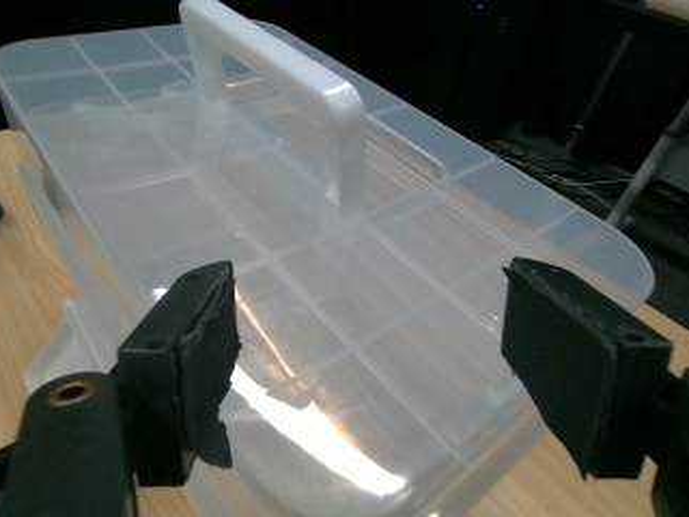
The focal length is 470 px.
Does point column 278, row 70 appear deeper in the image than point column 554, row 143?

No

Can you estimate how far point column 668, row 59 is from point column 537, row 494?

They're about 187 cm apart.

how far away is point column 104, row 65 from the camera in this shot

Its depth is about 27 cm.

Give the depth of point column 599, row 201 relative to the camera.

Its depth is about 176 cm.

